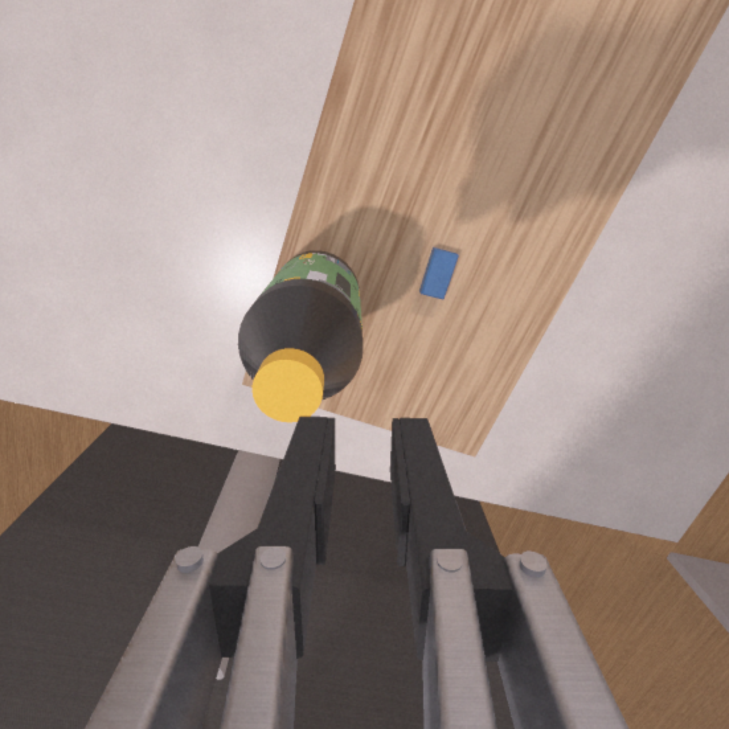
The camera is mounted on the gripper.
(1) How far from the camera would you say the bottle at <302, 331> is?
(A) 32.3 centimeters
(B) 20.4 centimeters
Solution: (B)
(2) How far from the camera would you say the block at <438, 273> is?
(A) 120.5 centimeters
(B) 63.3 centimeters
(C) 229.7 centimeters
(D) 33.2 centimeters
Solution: (D)
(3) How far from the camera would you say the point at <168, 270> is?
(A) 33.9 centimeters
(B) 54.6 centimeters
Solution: (A)
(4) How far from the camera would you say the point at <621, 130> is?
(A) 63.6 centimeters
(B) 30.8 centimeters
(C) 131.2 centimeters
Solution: (B)
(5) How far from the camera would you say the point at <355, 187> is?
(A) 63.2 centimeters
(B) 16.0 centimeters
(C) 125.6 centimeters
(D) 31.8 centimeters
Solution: (D)
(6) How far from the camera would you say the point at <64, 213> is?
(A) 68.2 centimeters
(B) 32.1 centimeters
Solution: (B)
